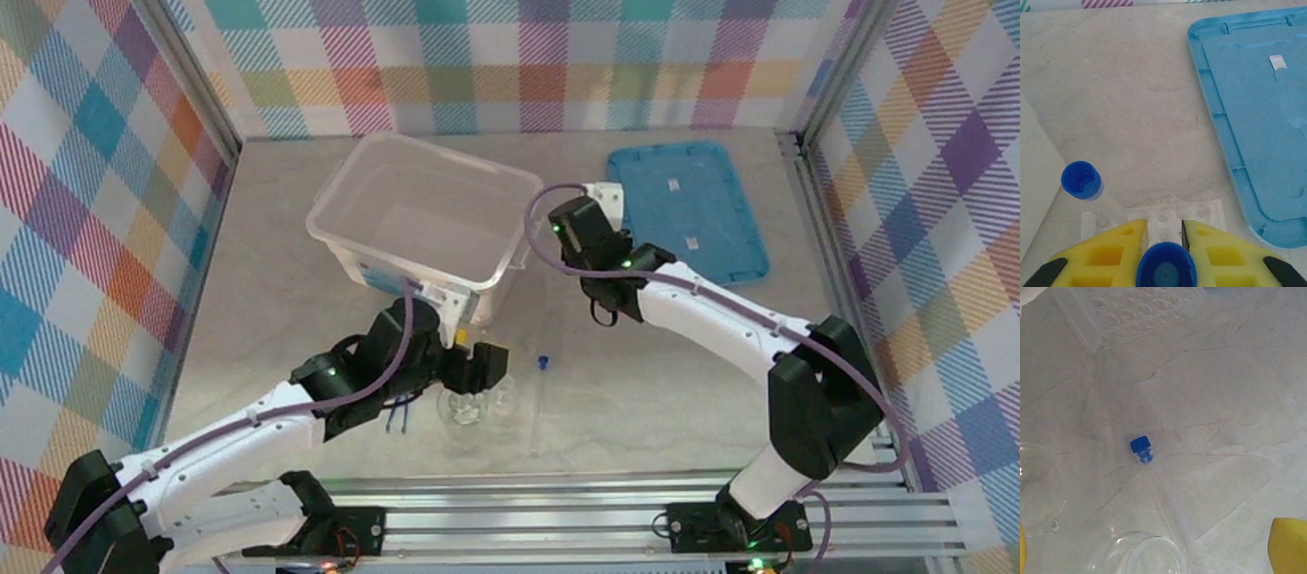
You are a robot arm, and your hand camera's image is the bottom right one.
Query: Is the gripper going to be short of the dishes at column 1020, row 484 even after moving 20 centimeters in the direction it points?
Result: nope
Query: Is the dishes at column 1020, row 484 leftward or rightward of the gripper?
Result: left
